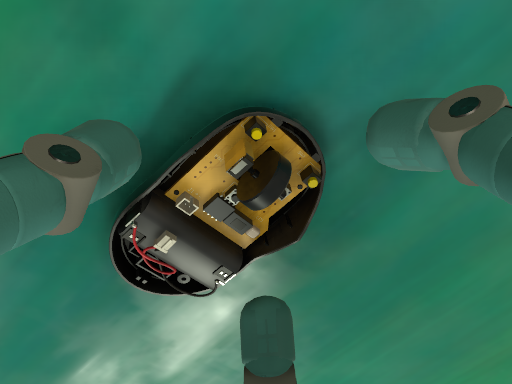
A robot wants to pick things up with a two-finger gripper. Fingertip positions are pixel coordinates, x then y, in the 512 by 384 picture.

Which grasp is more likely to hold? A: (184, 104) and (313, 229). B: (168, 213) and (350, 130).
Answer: A

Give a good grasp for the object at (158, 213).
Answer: [[127, 154], [283, 256]]

